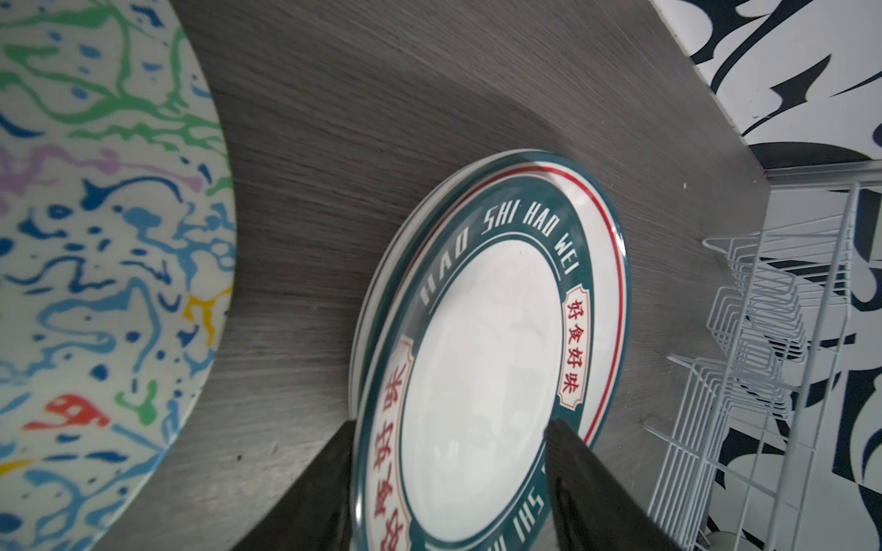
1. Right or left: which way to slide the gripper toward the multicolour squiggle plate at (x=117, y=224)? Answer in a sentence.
Compared with the jaws, the multicolour squiggle plate at (x=117, y=224) is off to the left.
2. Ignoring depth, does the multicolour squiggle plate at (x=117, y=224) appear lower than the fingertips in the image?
No.
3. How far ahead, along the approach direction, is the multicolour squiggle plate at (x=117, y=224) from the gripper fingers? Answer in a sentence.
Along the tool axis, the multicolour squiggle plate at (x=117, y=224) sits beyond the tool tip by 1.0in.
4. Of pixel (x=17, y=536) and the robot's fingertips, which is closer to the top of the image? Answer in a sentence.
The robot's fingertips are nearer the top of the image than pixel (x=17, y=536).
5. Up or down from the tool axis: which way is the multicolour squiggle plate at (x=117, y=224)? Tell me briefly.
It's up in the gripper's frame.
